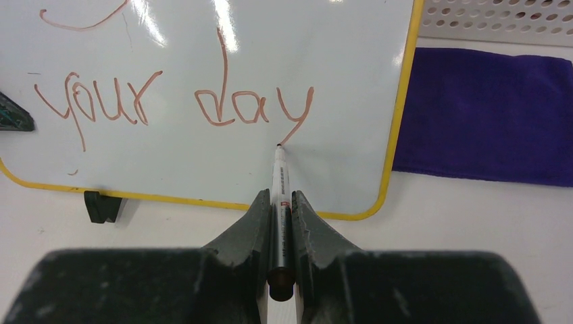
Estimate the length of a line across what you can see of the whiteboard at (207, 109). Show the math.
Physical size ≈ 29.8 cm
Opposite edges: (26, 109), (401, 109)
Size in pixels = 401 - 26 = 375 px
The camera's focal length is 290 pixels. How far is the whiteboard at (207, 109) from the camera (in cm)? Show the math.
Distance from the camera = focal length * physical size / size in pixels = 290 * 29.8 / 375 = 23.0 cm
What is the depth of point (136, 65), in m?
0.212
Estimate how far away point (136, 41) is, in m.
0.204
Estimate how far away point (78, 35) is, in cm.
20.9
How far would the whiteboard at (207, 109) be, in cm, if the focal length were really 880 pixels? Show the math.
Distance from the camera = focal length * physical size / size in pixels = 880 * 29.8 / 375 = 69.9 cm
